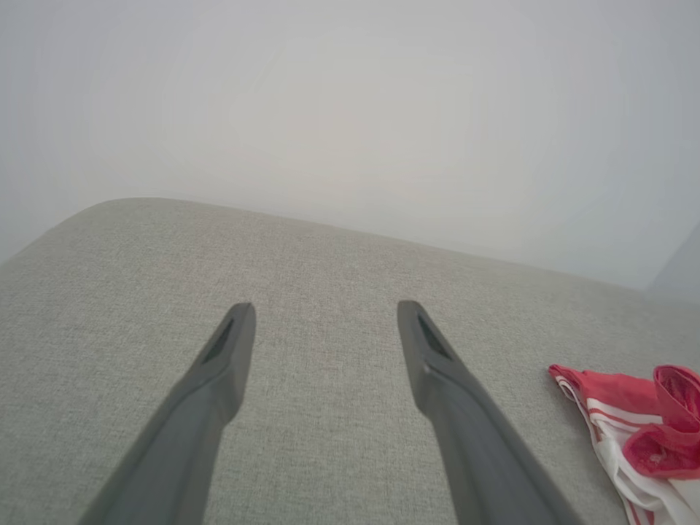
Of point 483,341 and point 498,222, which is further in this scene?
point 498,222

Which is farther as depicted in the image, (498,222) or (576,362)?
(498,222)

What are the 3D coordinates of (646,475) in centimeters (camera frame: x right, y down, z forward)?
(18.4, 13.3, 22.2)

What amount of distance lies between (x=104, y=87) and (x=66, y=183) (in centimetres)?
18.4

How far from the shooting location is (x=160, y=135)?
0.52m

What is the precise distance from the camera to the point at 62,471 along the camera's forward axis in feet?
0.54

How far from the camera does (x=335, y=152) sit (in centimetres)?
55.6

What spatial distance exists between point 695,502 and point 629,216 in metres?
0.59

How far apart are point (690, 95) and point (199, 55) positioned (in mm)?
752

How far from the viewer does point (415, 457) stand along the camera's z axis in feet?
0.70

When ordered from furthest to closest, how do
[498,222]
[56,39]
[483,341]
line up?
[498,222], [56,39], [483,341]

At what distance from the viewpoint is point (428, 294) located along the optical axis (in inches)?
13.24

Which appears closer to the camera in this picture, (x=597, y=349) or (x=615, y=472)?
(x=615, y=472)

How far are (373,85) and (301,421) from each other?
46.4cm

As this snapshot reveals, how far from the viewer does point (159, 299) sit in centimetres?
27.3

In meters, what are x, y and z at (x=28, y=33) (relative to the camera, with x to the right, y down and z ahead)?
(-0.450, -0.320, 0.431)

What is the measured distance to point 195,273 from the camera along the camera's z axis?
12.08 inches

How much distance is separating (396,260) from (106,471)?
0.29 m

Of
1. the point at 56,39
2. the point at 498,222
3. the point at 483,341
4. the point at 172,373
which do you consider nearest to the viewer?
the point at 172,373

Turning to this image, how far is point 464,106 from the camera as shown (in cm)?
53.1

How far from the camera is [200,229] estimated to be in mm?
372

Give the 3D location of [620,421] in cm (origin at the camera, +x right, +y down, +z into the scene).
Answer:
(18.9, 11.2, 25.4)

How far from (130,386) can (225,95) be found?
17.21 inches
